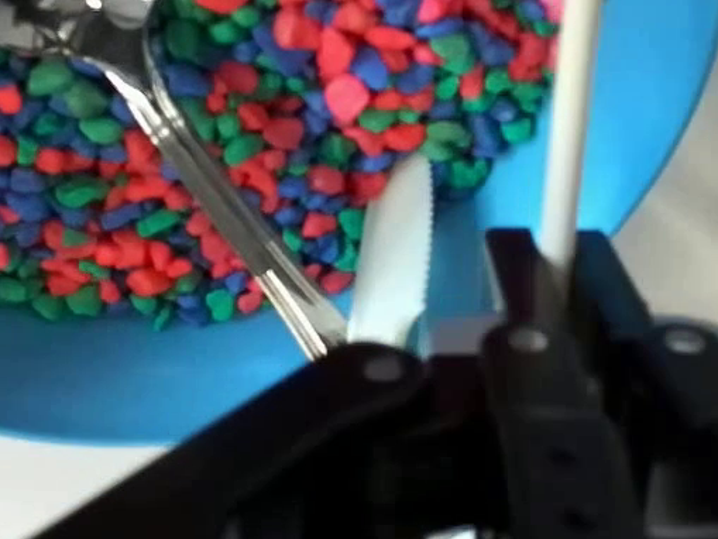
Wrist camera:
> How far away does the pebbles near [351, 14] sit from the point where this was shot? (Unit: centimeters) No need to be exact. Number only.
18
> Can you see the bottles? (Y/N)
N
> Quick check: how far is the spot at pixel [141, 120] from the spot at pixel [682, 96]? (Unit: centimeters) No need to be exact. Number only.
10
